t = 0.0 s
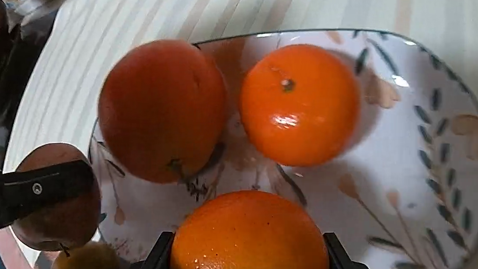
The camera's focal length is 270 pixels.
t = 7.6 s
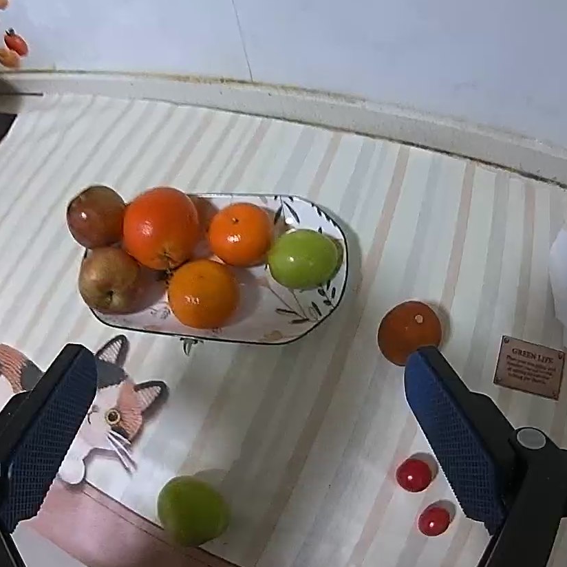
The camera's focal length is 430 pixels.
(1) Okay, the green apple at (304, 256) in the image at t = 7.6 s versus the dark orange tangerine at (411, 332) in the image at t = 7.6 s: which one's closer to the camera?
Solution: the dark orange tangerine
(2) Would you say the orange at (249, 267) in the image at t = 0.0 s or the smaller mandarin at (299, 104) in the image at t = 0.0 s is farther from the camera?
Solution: the smaller mandarin
